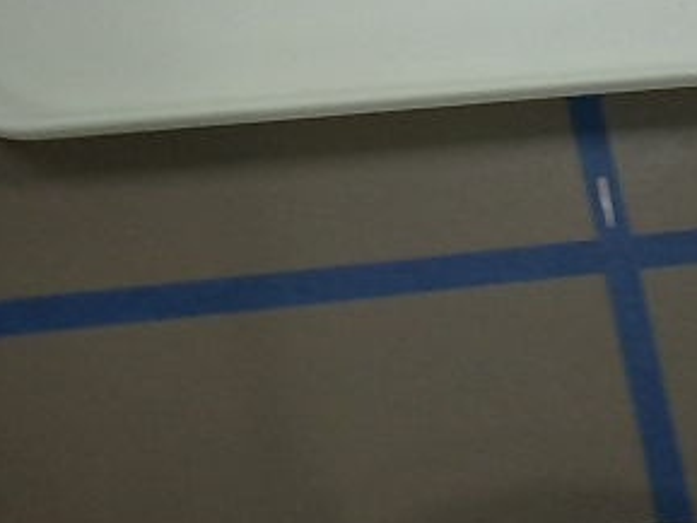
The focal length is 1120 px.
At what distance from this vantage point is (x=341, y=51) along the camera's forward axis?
32.2 centimetres

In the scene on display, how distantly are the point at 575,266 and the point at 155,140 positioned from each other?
12.1 cm

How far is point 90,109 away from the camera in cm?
31.7

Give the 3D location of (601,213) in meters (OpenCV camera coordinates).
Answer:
(0.070, -0.013, 0.308)

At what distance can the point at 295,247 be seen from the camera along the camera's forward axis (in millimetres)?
307

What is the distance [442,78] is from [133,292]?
0.342 feet

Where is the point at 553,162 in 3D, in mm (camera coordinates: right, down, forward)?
(58, -28, 314)

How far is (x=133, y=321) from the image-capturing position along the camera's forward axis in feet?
0.98

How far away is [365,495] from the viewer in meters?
0.28

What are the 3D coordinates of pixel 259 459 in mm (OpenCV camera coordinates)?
(-23, 51, 287)

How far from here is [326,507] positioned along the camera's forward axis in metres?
0.28

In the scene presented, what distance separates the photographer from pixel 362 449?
287 mm

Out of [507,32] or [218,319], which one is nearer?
[218,319]

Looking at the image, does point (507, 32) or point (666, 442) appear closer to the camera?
point (666, 442)

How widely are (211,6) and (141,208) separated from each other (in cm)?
6.4

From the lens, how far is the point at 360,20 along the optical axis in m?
0.33

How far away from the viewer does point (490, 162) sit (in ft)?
1.03

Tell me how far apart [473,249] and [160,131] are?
0.09 meters

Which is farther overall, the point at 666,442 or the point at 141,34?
the point at 141,34

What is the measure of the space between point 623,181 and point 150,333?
13.6 cm

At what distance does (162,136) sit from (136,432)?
84 mm
